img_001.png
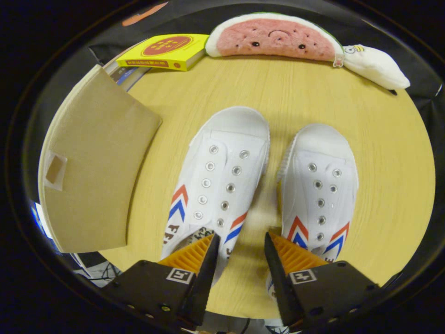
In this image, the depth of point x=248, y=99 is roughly 20.1 cm.
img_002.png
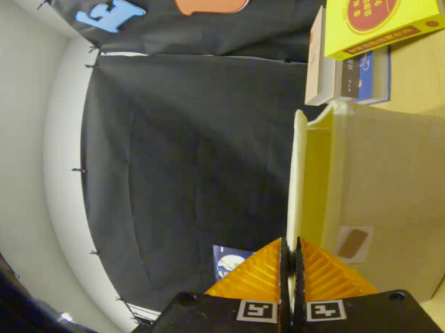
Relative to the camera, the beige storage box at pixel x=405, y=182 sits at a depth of 14.1 cm.
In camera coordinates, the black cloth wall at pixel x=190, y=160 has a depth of 102.0 cm.
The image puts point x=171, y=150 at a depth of 103.4 cm.
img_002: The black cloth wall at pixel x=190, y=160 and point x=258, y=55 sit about 61.1 cm from each other.
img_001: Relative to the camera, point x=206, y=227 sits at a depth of 13.8 cm.
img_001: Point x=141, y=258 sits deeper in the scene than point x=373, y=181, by 6.4 cm.
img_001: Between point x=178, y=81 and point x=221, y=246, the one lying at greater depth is point x=178, y=81.
